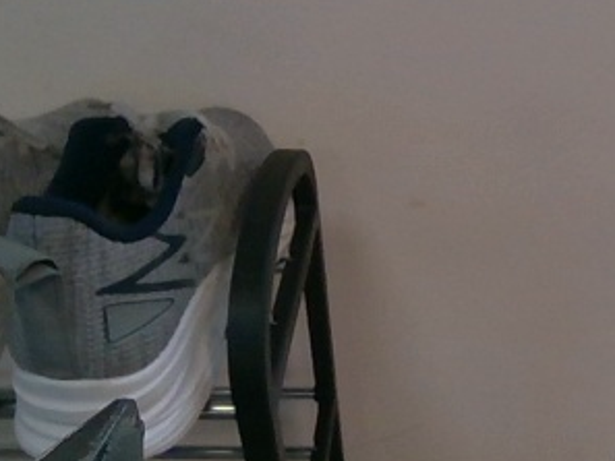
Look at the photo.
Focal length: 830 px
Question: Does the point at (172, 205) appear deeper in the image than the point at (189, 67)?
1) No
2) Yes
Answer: 1

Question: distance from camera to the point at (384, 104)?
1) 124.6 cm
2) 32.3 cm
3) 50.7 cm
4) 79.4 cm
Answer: 3

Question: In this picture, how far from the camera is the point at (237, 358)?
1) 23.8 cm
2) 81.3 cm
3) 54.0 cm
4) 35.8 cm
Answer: 4

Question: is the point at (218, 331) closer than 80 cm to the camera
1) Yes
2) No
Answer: 1

